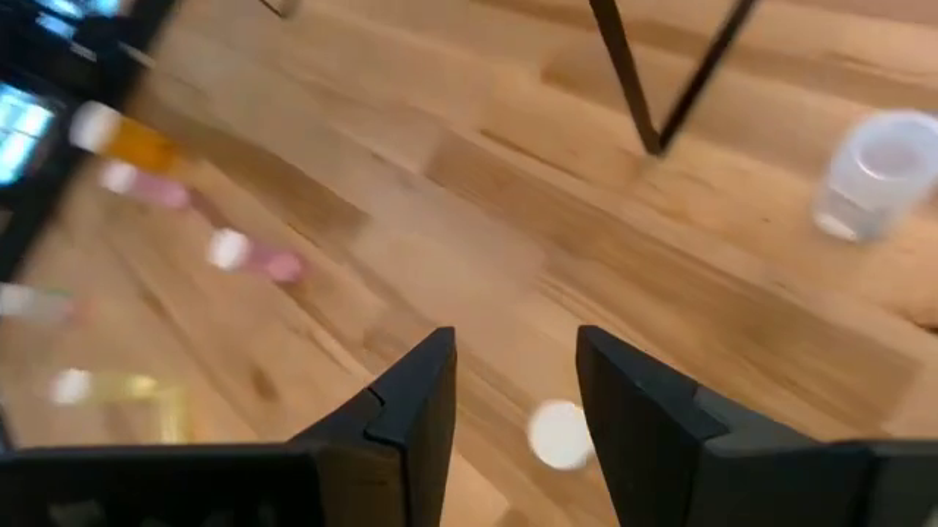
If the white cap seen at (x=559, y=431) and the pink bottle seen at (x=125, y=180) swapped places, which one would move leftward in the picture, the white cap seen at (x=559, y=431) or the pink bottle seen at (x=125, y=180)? the white cap
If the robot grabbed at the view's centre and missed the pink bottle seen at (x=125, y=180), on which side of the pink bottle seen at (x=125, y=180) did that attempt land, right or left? right
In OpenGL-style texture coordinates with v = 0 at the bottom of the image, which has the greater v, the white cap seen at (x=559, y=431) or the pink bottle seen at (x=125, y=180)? the pink bottle
